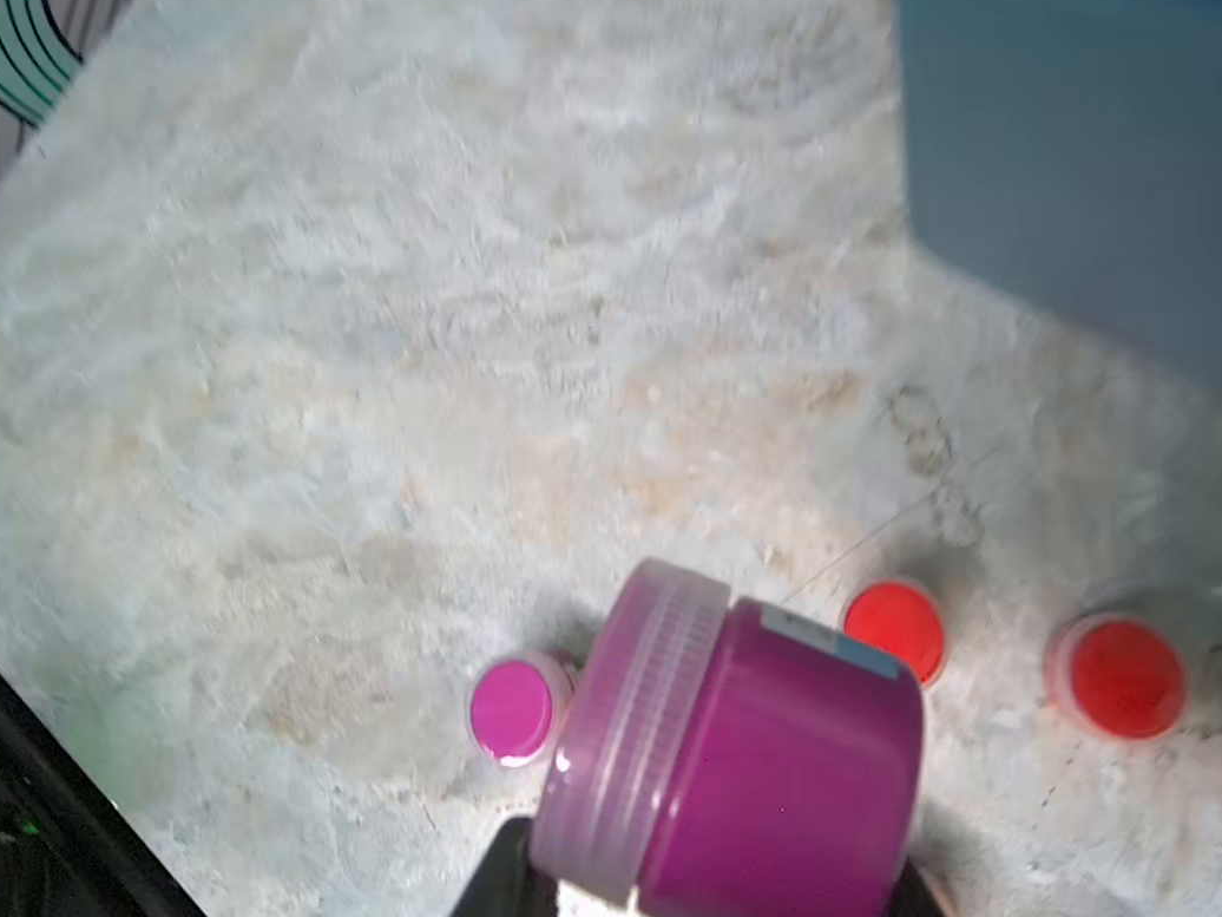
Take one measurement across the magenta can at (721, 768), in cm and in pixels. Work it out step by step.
Real size ≈ 3.1 cm
Opposite edges: (572, 706), (905, 846)
Size in pixels = √((905 - 572)² + (846 - 706)²) = 361 px
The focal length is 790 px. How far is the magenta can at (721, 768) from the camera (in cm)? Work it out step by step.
Depth = focal length × real size / size in pixels = 790 × 3.1 / 361 = 6.8 cm
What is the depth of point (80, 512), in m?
0.36
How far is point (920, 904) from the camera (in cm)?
7.4
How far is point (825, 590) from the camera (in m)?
0.28
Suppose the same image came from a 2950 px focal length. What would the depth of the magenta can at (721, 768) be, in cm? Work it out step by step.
Depth = focal length × real size / size in pixels = 2950 × 3.1 / 361 = 25.3 cm
